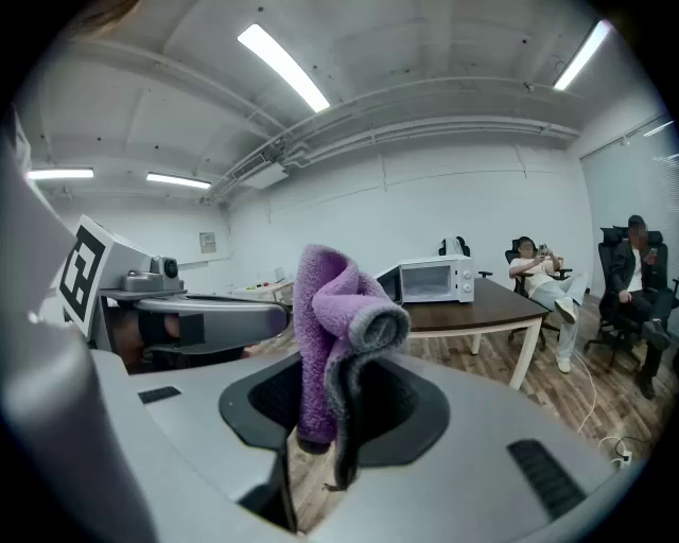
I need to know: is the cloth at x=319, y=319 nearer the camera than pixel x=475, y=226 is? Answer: Yes.
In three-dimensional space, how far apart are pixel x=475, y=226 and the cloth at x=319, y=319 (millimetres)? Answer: It's about 2890 mm.
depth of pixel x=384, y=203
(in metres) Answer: Depth: 2.497 m.
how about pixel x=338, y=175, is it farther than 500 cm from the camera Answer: No.
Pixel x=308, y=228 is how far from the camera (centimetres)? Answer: That's 311.3 cm.
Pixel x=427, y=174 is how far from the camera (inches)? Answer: That's 85.4 in.
